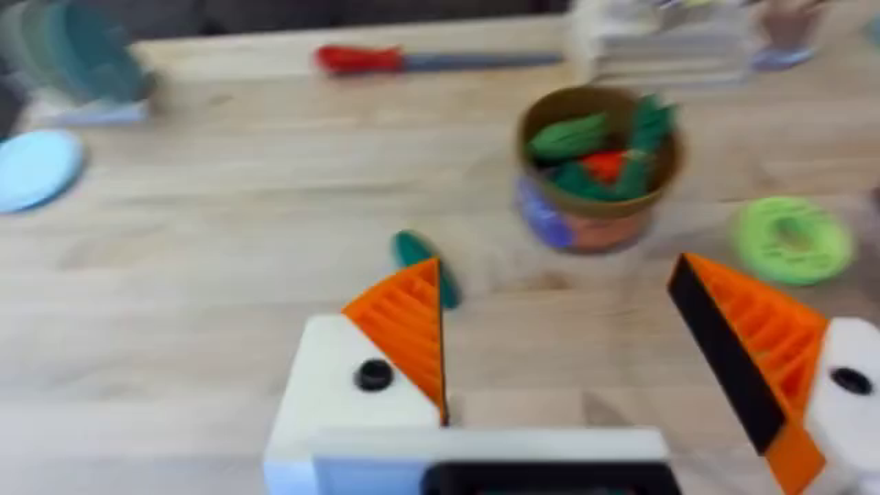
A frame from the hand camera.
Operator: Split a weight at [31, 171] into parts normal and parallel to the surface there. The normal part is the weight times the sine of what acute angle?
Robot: 87 deg
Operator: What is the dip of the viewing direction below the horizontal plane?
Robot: 60 deg
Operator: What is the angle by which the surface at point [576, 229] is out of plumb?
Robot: 6 deg
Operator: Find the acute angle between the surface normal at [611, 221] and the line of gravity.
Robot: 85 deg
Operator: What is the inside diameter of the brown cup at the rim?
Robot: 130 mm
